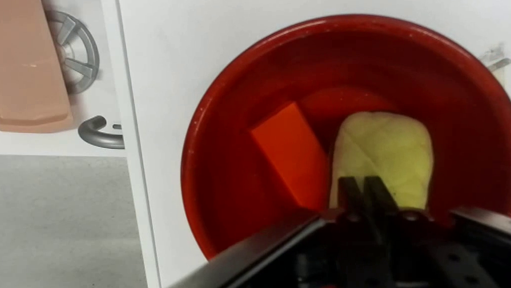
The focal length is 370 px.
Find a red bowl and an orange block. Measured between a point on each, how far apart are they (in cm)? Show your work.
Red bowl: pixel (347, 64), depth ≈ 19.1 cm
Orange block: pixel (283, 134), depth ≈ 20.5 cm
Difference across the image ≈ 4.9 cm
Depth difference = 20.5 - 19.1 = 1.4 cm
Total distance = sqrt(difference across the image^2 + depth difference^2) = sqrt(4.9^2 + 1.4^2) = 5.1 cm
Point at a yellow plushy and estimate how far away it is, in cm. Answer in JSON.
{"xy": [383, 140], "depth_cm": 18.4}
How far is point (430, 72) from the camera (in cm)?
17.9
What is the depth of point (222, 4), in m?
0.20
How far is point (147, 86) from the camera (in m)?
0.22
